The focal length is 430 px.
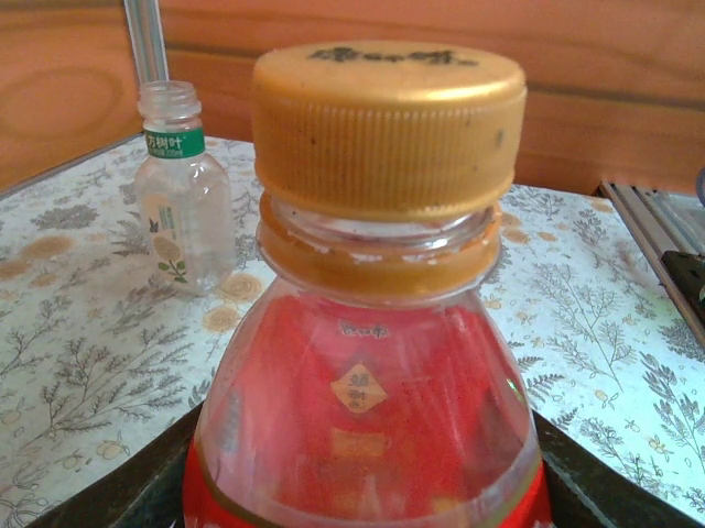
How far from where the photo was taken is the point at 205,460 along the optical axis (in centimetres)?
6.2

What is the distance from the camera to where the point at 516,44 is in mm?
567

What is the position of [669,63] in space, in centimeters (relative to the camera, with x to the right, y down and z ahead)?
(40.5, -25.7, 54.6)

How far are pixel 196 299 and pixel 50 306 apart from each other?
111 millimetres

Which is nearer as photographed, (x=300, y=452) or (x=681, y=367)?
(x=300, y=452)

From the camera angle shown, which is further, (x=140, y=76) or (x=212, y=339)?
(x=140, y=76)

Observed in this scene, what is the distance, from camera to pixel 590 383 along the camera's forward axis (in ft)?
1.009

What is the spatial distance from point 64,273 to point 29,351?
95 mm

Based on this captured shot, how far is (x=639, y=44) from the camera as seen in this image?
0.541 meters

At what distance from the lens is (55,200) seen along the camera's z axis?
0.479 m

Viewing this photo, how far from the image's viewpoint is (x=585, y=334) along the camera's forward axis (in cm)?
35.2

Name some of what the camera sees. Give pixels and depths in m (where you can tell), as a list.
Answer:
- clear bottle (182, 182)
- orange cap (388, 125)
- red bottle (364, 439): 0.061 m

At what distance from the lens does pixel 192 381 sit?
28.4 centimetres

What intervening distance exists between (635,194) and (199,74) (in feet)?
2.250

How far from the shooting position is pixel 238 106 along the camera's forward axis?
0.701 meters

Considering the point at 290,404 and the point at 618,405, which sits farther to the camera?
the point at 618,405

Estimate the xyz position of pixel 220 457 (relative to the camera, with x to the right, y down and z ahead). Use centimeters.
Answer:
(-1.9, 2.8, 6.2)

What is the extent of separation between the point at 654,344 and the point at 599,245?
0.533 feet
